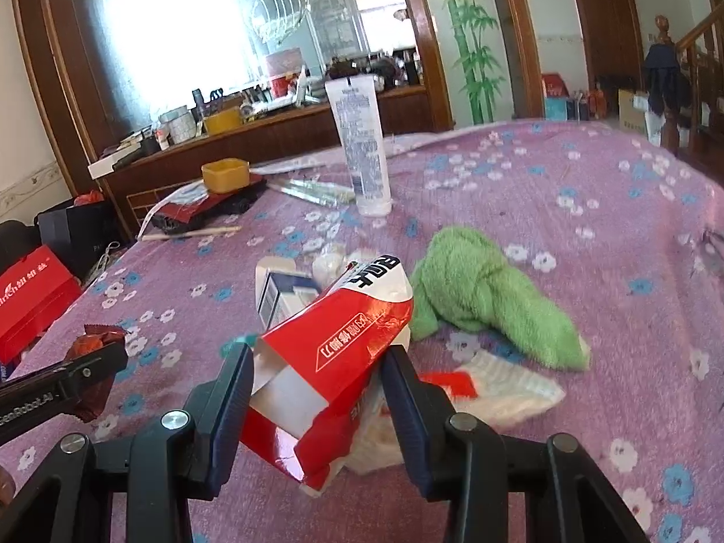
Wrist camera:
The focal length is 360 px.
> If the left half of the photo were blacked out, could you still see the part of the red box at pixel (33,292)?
no
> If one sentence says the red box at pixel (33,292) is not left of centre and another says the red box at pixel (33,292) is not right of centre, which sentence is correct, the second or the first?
the second
